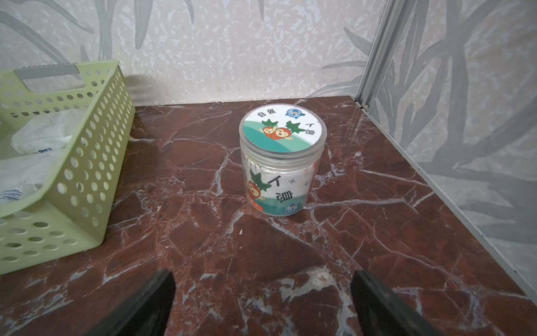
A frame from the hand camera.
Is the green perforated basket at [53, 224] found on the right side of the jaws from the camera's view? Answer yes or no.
no
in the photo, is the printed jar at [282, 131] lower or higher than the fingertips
higher
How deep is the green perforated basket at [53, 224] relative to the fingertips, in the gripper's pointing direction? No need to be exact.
approximately 5 centimetres
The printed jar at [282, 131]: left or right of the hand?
right
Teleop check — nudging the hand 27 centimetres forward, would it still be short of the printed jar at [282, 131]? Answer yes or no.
no
